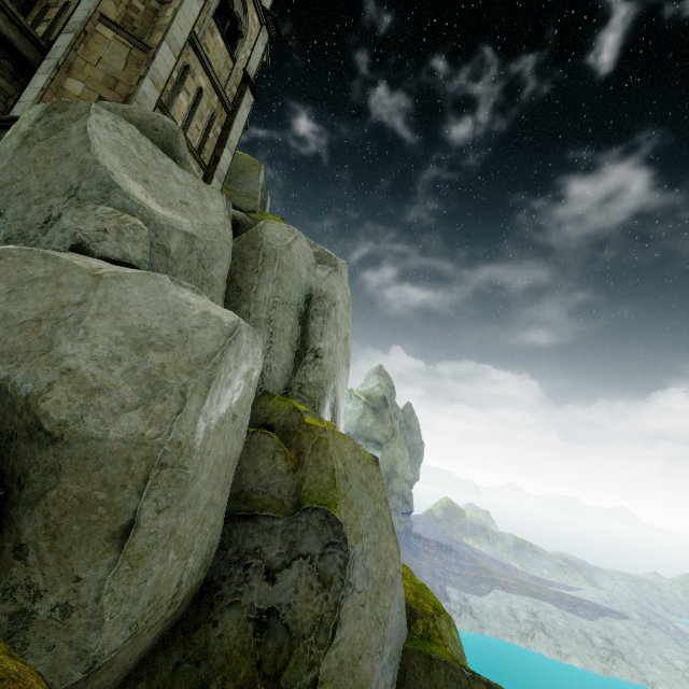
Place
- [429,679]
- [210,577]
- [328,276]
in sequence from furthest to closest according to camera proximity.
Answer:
1. [328,276]
2. [429,679]
3. [210,577]

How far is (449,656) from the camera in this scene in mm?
8711

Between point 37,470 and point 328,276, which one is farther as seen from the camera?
point 328,276

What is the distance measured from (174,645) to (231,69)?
20.6 meters

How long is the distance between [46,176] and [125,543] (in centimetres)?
708

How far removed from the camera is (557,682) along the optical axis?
33.2 meters

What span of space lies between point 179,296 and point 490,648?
159 feet

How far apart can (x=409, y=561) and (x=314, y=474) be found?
46.3 m

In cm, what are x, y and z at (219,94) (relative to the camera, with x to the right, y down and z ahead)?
(-557, -1111, 1529)

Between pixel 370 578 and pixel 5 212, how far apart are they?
10.8 m

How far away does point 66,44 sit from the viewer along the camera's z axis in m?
10.2

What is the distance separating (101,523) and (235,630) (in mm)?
4112

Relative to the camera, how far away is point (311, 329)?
513 inches

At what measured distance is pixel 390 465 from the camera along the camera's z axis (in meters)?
54.9

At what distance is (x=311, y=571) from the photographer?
7.19 m

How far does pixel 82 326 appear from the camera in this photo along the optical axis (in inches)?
178

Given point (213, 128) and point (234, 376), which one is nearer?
point (234, 376)

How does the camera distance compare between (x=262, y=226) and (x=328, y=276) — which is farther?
(x=328, y=276)

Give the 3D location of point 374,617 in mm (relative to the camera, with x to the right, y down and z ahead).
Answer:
(652, 6009, 7586)

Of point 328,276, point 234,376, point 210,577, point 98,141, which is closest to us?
point 234,376

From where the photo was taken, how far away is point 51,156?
22.9ft

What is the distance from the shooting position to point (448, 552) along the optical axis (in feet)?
181

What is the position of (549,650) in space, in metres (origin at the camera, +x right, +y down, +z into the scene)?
(21.60, 32.26, 36.28)
